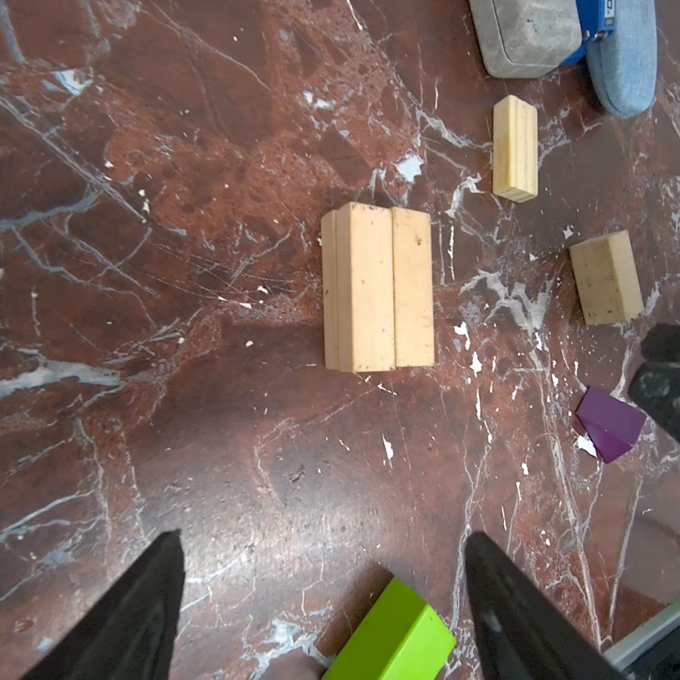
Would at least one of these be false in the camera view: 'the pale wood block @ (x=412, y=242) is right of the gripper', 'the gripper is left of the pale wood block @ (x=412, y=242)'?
No.

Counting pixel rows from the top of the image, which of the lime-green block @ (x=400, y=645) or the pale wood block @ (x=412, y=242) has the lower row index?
The pale wood block.

